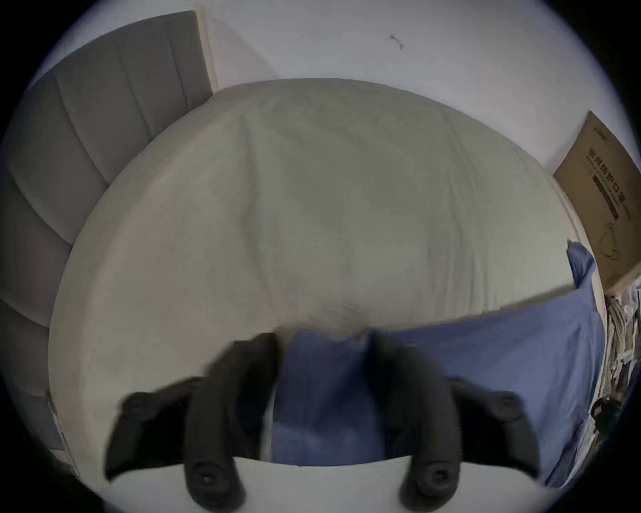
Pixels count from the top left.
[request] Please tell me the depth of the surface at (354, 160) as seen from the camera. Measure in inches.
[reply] 6.8in.
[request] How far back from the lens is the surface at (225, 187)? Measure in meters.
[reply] 0.154m.
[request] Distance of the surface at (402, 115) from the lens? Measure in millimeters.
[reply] 256mm.
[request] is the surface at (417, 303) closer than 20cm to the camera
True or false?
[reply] True.
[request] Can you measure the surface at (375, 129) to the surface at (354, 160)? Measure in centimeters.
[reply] 9.6cm.
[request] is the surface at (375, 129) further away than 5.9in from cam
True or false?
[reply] True.
